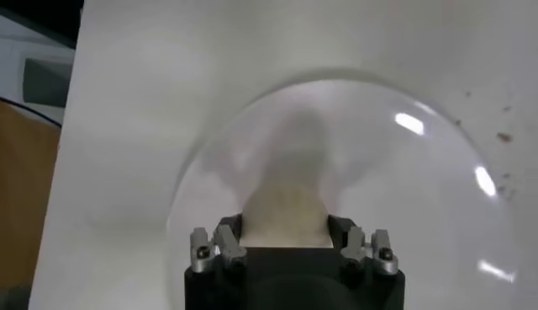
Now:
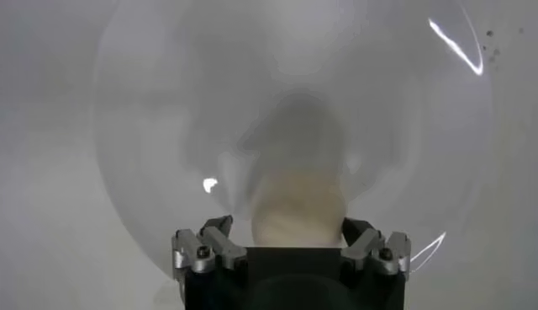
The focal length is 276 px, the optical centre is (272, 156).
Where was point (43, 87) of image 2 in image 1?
[122, 208]
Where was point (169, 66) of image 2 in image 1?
[230, 198]
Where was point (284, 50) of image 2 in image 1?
[328, 187]
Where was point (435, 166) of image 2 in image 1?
[463, 294]
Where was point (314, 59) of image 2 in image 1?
[353, 194]
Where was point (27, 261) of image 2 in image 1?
out of view
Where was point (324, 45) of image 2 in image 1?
[362, 182]
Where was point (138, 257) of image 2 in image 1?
out of view
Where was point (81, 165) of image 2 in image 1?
[144, 278]
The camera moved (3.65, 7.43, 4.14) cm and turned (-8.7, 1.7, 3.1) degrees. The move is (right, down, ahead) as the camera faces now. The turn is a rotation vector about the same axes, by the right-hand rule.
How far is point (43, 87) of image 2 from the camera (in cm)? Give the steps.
In image 1: (122, 208)
Lens distortion: small
With the camera's turn undone = (122, 208) rotated by (8.7, -1.7, -3.1) degrees = (116, 174)
Disparity in y = 174 - 87 = 87 px
Pixels from centre = 174 - 156 = 18 px
Depth = (focal length * move down - pixels from centre * move ahead) / disparity = (276 * 7.43 - 18 * 4.14) / 87 = (2050.68 - 74.52) / 87 = 1976.16 / 87 = 22.7 cm
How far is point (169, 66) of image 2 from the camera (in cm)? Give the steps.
In image 1: (230, 198)
Lens distortion: small
With the camera's turn undone = (230, 198) rotated by (8.7, -1.7, -3.1) degrees = (223, 158)
Disparity in y = 158 - 66 = 92 px
Pixels from centre = 158 - 156 = 2 px
Depth = (focal length * move down - pixels from centre * move ahead) / disparity = (276 * 7.43 - 2 * 4.14) / 92 = (2050.68 - 8.28) / 92 = 2042.4 / 92 = 22.2 cm
